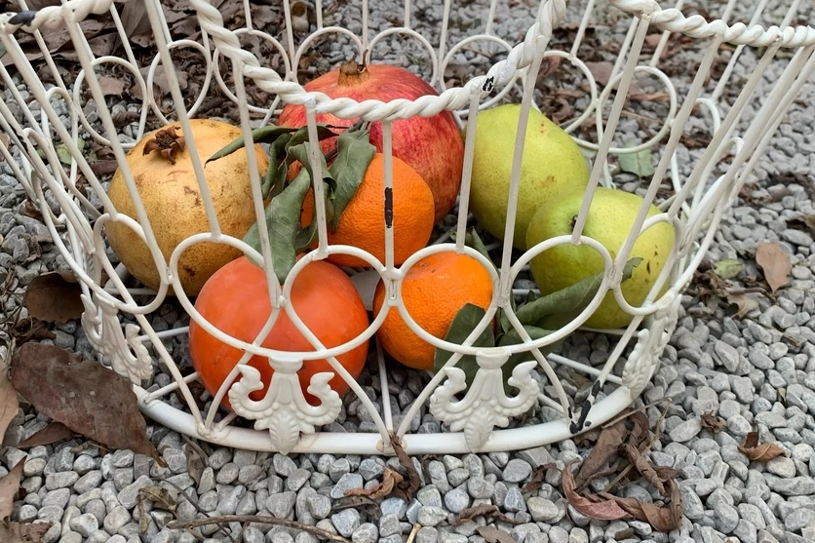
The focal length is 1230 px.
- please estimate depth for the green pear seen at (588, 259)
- about 62.3 cm
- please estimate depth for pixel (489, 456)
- about 60.0 cm
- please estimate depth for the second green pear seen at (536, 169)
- about 67.3 cm
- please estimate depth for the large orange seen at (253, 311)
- about 57.2 cm
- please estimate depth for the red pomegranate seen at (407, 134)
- about 64.1 cm
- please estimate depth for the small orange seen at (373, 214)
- about 58.2 cm
